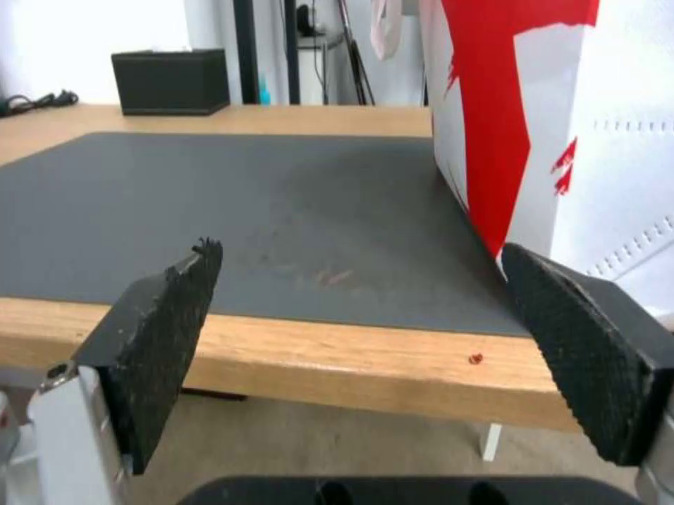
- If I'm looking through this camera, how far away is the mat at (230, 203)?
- roughly 38.3 cm
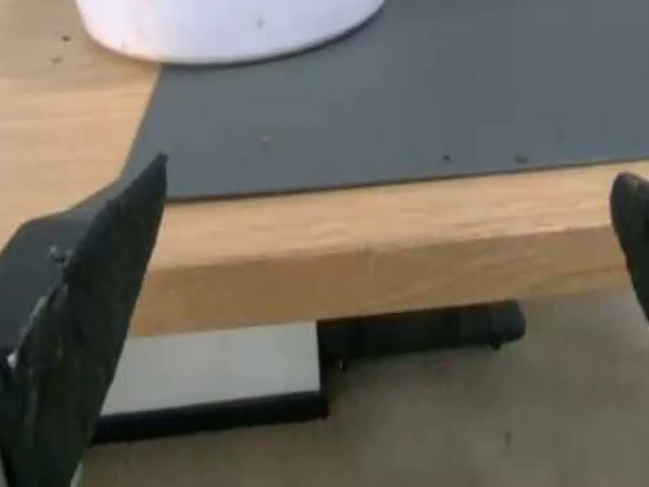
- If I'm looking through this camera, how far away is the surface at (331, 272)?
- roughly 21.3 cm
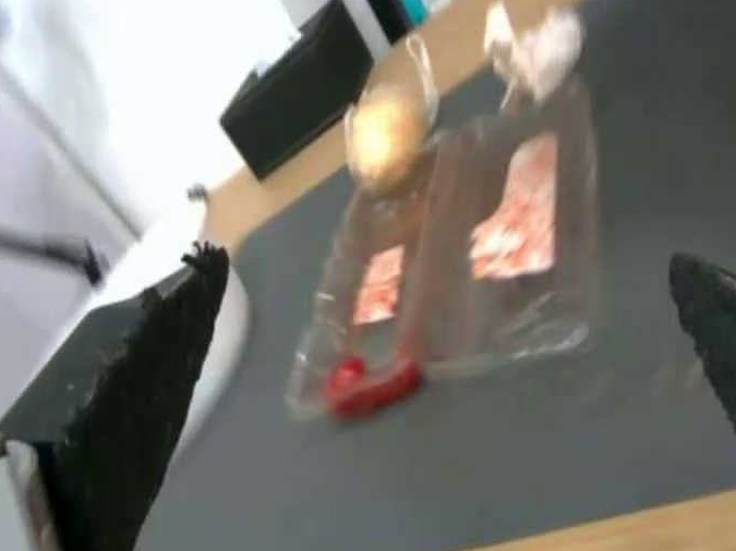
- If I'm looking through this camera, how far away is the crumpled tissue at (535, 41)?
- roughly 44.0 cm
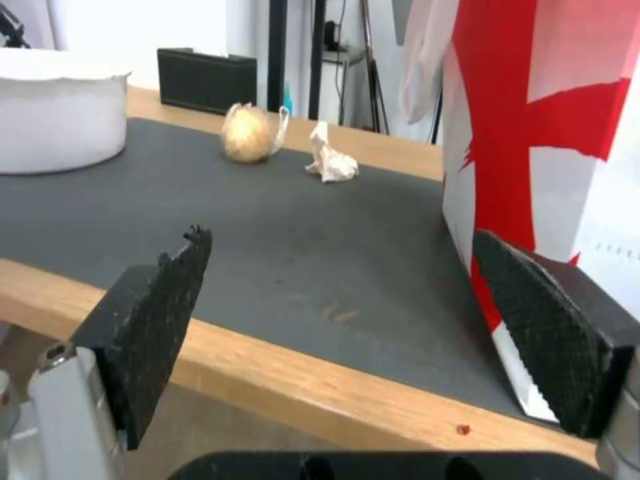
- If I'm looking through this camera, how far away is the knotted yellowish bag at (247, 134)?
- roughly 51.3 cm
